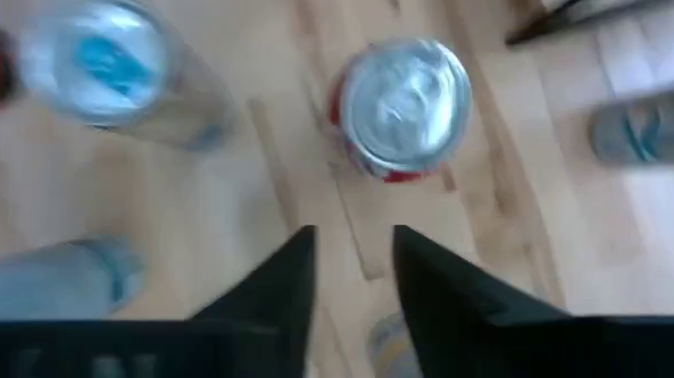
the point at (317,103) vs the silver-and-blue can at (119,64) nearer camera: silver-and-blue can at (119,64)
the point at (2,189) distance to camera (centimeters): 26
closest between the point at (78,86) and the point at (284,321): point at (284,321)
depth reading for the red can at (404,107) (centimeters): 16
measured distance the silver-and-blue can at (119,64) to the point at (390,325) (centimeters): 23
